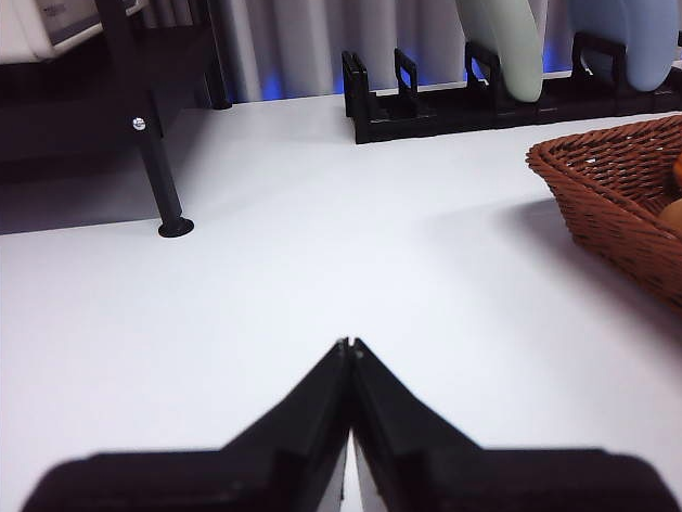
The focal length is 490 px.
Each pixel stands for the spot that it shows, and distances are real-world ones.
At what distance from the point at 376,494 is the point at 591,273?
29.1cm

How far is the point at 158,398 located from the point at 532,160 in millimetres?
278

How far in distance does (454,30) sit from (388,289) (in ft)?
1.79

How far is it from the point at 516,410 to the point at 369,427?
0.18 metres

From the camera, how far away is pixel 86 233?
43.1 cm

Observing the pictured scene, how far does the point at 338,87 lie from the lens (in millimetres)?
772

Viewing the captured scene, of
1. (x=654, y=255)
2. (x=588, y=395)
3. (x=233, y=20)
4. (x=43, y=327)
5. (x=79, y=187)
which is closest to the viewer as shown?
(x=588, y=395)

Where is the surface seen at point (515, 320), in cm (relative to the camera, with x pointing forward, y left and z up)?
(29.6, -10.5, -3.9)

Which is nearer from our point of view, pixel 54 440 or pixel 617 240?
pixel 54 440

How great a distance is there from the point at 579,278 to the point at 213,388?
0.24 m

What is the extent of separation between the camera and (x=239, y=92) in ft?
2.46

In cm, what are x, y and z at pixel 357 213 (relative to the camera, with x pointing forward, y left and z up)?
(42.6, -1.4, 3.7)

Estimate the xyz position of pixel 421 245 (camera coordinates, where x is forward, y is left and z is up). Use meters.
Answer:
(0.374, -0.061, 0.008)

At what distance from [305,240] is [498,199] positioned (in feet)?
0.57

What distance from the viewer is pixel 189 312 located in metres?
0.33

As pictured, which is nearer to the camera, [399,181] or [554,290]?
[554,290]

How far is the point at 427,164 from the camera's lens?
50.3 cm

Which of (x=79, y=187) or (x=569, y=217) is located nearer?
(x=569, y=217)

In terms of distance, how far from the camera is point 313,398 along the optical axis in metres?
0.10

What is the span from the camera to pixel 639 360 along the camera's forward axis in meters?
0.26

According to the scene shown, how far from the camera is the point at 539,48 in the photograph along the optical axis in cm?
51.8

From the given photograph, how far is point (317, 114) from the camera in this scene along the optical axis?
67.0cm

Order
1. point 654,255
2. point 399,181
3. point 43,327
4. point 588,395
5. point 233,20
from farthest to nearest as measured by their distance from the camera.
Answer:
1. point 233,20
2. point 399,181
3. point 43,327
4. point 654,255
5. point 588,395
